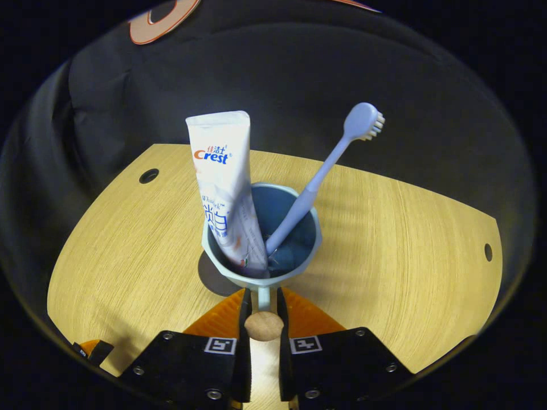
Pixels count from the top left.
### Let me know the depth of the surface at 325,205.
27.9 centimetres.

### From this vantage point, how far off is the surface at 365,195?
29.0 centimetres.

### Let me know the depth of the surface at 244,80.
23.4 centimetres.

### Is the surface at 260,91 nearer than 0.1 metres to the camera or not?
No.

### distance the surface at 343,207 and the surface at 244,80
28.9 centimetres.

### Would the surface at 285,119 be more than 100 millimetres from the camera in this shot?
Yes.

